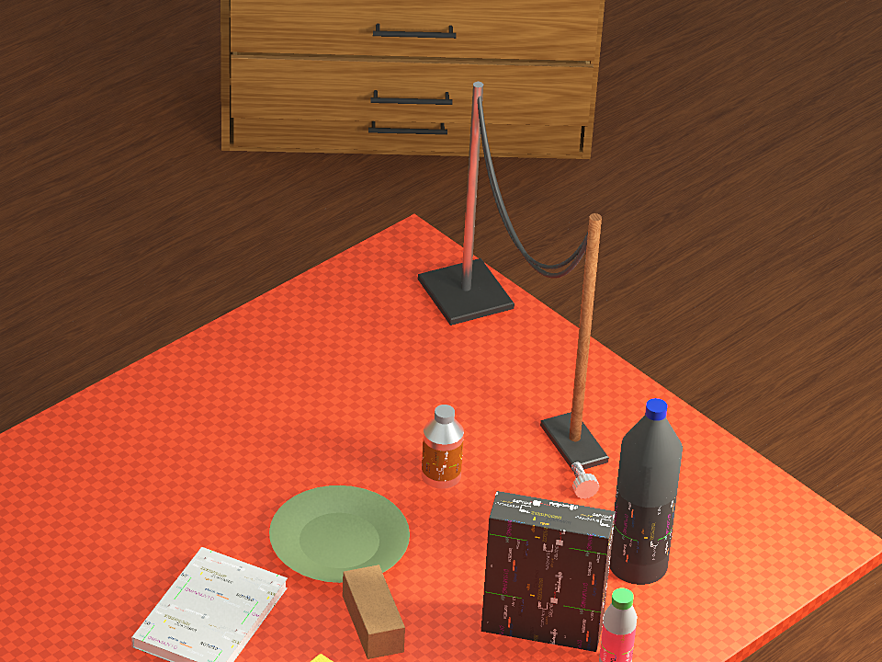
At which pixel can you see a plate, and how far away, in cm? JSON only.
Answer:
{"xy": [338, 531], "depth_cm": 442.8}

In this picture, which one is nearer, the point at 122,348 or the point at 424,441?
the point at 424,441

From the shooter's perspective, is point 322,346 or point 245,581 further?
point 322,346

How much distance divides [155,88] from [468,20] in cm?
85.4

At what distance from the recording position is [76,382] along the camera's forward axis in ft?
18.447

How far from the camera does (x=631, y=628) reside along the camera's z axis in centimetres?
418.2

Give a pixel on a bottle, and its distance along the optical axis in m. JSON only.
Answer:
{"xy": [618, 628], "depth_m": 4.174}

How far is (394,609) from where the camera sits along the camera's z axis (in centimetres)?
424.3

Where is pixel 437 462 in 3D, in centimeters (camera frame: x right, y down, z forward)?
(-0.5, 19.7, 448.2)

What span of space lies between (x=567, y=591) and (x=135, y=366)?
88.5 centimetres

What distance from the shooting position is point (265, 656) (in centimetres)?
423.3

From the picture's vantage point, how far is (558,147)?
6.200 meters

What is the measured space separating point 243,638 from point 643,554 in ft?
1.945

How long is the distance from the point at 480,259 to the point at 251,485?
25.52 inches

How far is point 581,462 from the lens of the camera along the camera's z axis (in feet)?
14.935

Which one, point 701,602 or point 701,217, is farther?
point 701,217

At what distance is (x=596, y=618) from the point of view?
4222mm

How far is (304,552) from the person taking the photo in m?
4.392

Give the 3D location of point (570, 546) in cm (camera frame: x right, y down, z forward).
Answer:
(17.9, 29.9, 414.6)
